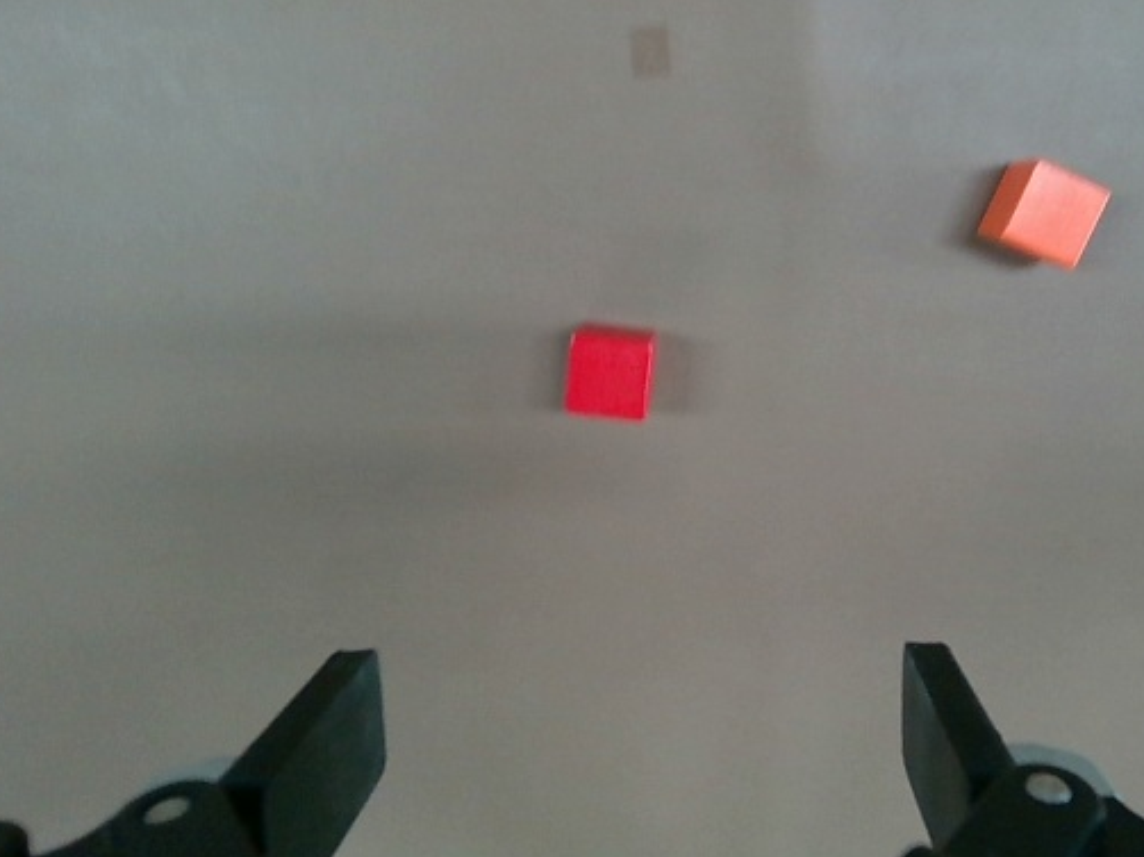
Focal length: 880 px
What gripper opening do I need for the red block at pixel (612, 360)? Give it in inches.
1.9 inches
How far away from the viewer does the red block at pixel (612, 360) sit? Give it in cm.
52.5 centimeters
